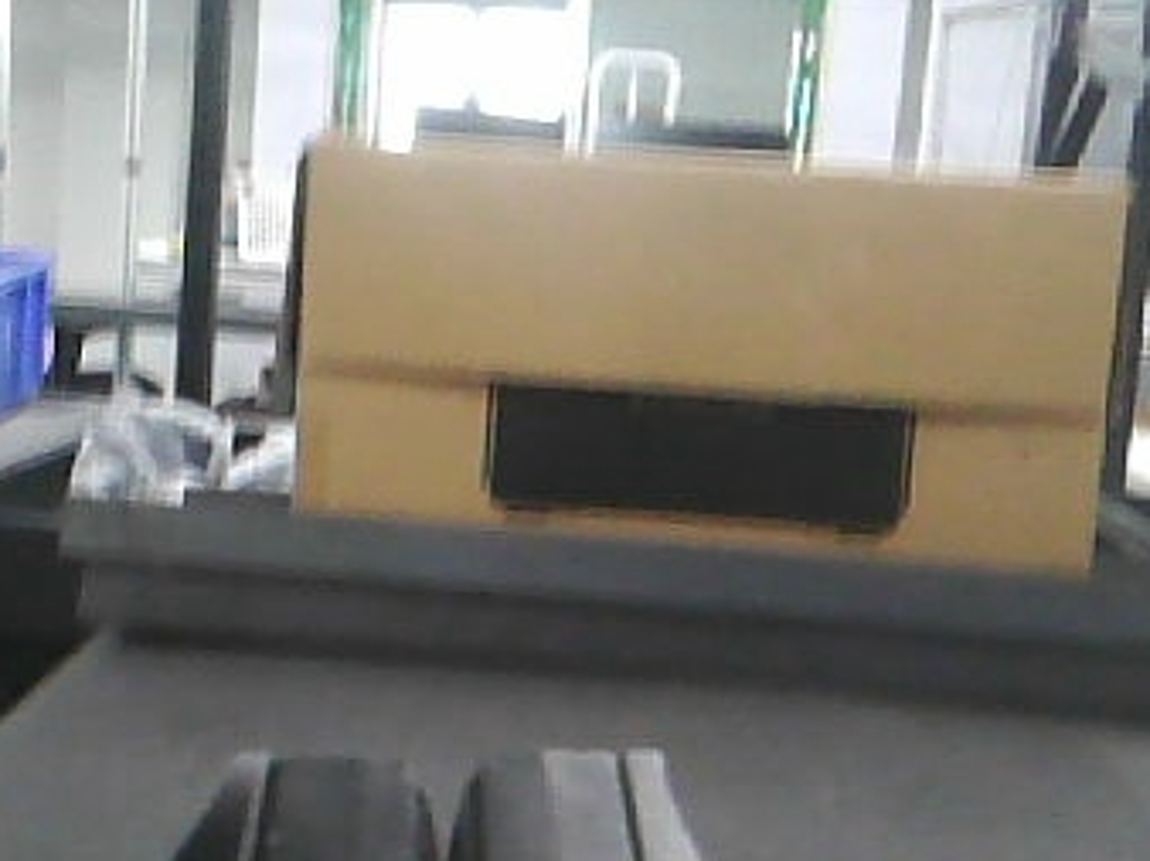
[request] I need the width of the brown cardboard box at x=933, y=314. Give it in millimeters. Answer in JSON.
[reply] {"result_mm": 218}
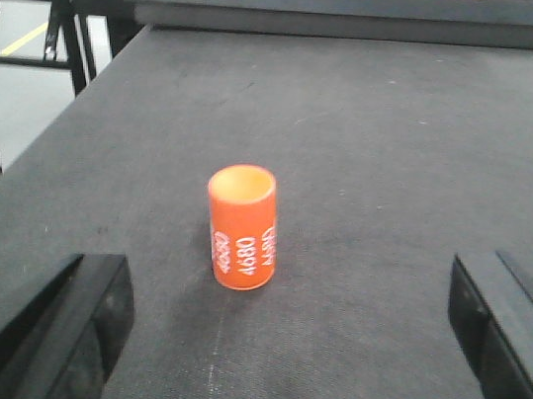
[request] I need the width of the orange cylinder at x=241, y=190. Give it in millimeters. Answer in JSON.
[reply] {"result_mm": 45}
